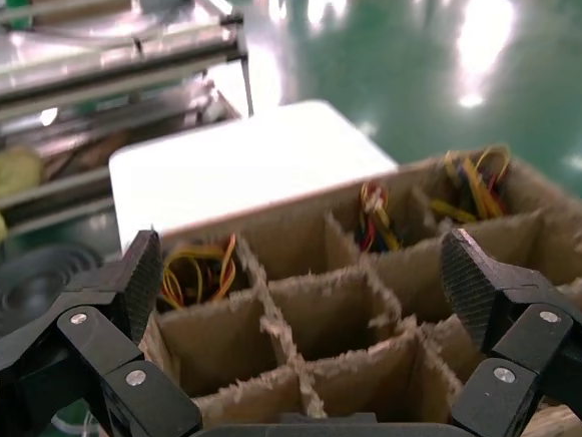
From where the camera stands, is the surface at (506,178) or the surface at (2,112) closer?
(A) the surface at (2,112)
(B) the surface at (506,178)
Answer: (B) the surface at (506,178)
How much distance separates the camera from the surface at (414,205)?
(A) 783 mm
(B) 465 mm
(C) 276 mm
(D) 164 mm
Answer: (B) 465 mm
Give the depth of the surface at (30,283) relative to the camera.
(A) 482 mm
(B) 1058 mm
Answer: (B) 1058 mm
